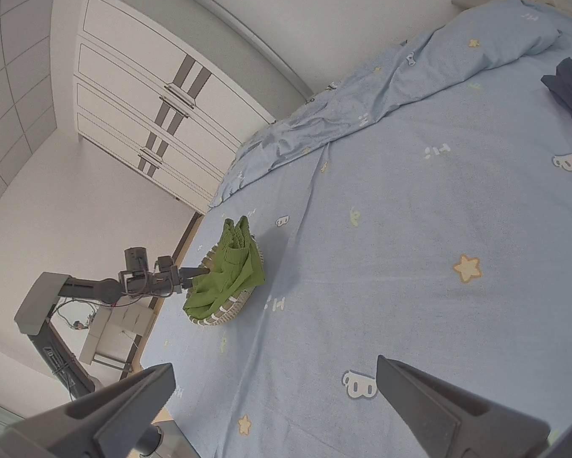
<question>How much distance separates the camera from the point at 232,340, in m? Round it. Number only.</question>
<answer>0.46</answer>
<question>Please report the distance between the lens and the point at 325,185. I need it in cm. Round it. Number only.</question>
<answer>55</answer>
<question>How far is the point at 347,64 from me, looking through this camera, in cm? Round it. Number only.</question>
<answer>130</answer>
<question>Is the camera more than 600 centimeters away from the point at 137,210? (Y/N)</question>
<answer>N</answer>
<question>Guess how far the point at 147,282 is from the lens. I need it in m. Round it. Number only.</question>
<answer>0.45</answer>
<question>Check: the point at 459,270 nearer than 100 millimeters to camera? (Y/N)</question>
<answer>N</answer>
